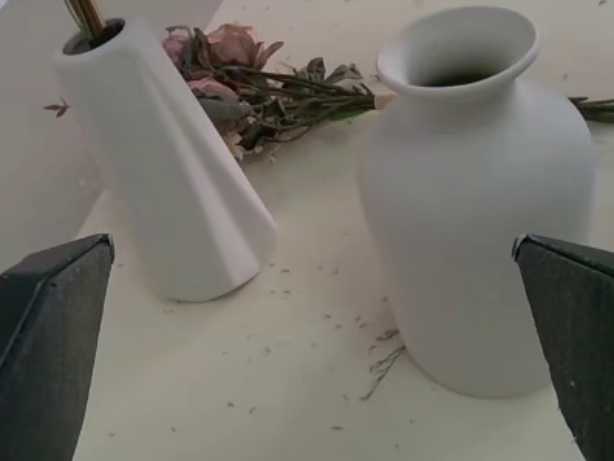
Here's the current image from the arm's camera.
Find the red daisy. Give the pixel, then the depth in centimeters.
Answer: not in view
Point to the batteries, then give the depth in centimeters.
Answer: no batteries in this image
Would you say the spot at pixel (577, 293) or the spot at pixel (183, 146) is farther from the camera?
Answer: the spot at pixel (183, 146)
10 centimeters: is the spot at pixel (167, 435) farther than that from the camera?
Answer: yes
